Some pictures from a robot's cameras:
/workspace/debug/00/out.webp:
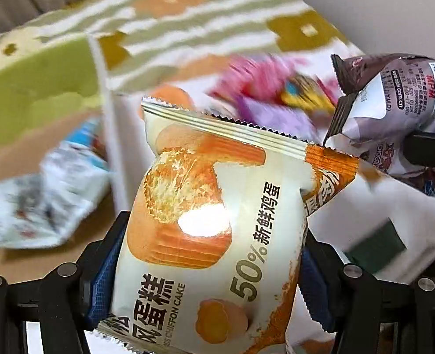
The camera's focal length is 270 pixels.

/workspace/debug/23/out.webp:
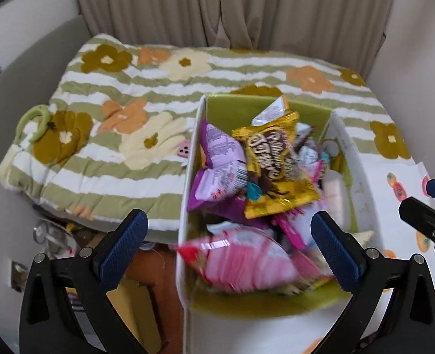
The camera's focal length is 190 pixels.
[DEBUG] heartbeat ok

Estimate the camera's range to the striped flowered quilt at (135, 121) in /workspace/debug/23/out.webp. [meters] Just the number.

0.693

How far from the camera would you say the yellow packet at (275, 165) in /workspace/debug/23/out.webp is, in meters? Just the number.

0.206

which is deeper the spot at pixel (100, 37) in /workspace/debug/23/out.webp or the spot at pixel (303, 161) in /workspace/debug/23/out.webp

spot at pixel (100, 37) in /workspace/debug/23/out.webp

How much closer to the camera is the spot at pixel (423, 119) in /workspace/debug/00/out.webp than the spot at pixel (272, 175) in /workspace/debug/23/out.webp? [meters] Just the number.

0.107

